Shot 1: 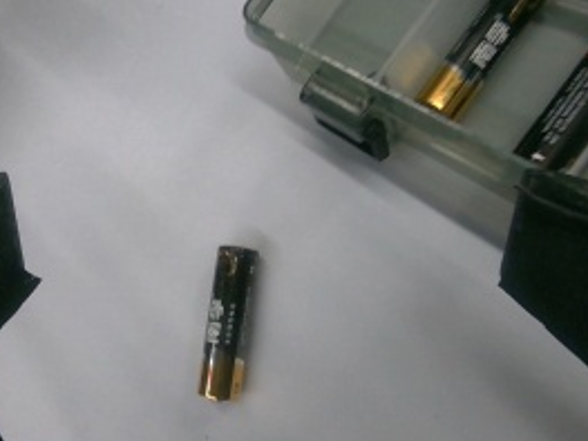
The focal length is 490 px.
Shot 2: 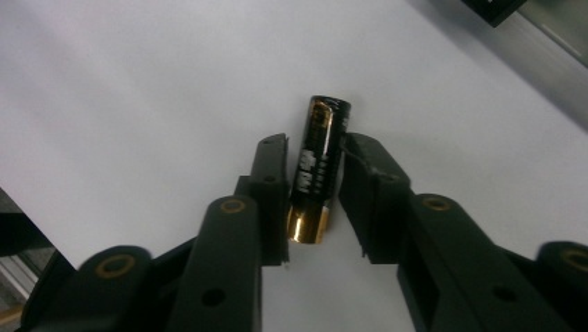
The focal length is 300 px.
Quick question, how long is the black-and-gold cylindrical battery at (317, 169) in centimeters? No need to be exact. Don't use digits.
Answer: five centimetres
